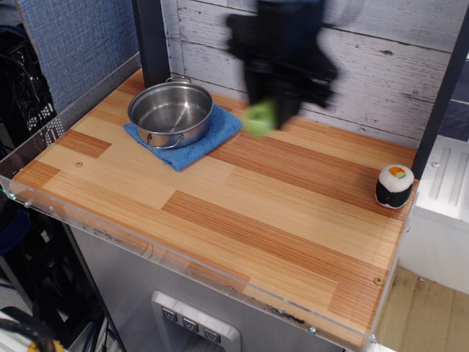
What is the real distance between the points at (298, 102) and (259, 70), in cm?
4.2
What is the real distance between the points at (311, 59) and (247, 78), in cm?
5.8
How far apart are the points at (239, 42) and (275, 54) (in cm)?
5.3
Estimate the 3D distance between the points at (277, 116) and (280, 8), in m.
0.10
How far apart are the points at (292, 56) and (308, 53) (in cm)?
1.1
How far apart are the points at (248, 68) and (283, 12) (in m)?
0.07
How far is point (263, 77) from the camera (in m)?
0.34
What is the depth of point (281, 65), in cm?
32.6
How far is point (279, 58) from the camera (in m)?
0.30
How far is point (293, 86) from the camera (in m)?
0.31
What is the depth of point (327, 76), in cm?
29.0
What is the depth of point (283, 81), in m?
0.31
